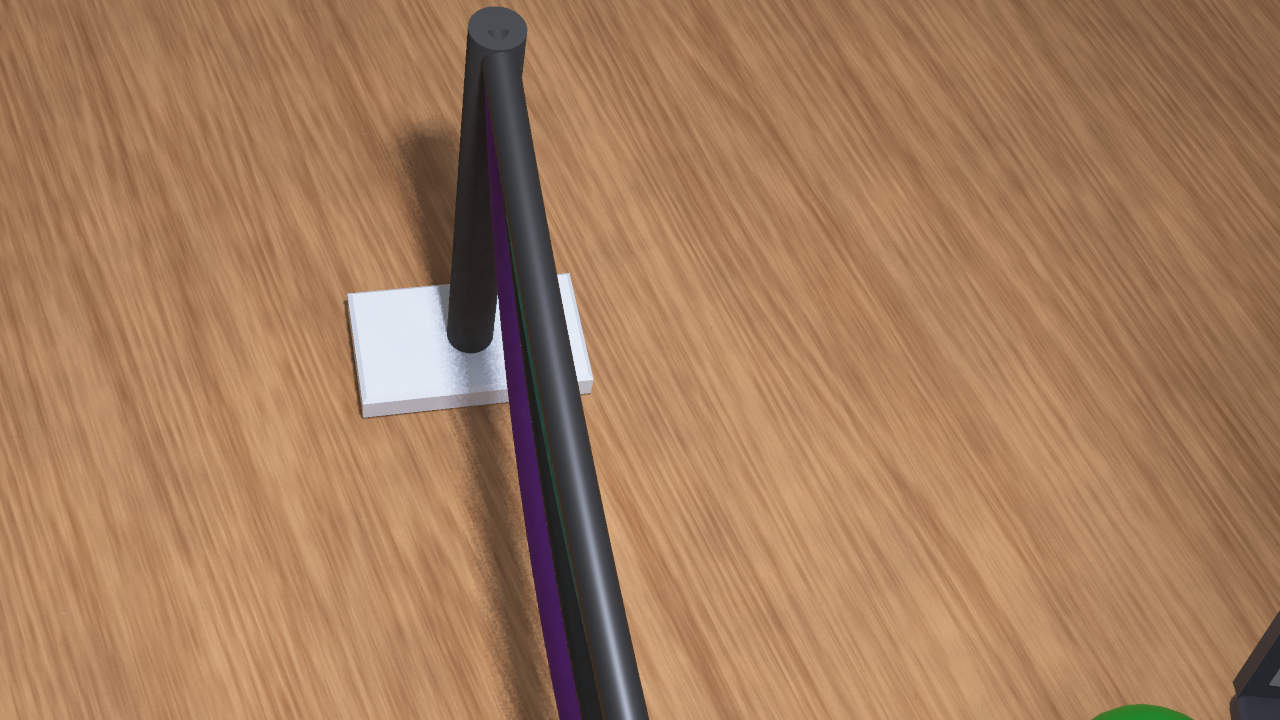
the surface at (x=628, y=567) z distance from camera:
67.9 centimeters
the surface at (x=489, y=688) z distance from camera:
64.2 centimeters
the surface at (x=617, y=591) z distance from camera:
47.5 centimeters
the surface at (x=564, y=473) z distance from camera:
49.2 centimeters
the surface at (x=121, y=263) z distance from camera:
72.4 centimeters
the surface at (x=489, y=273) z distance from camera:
65.9 centimeters
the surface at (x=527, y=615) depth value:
66.1 centimeters
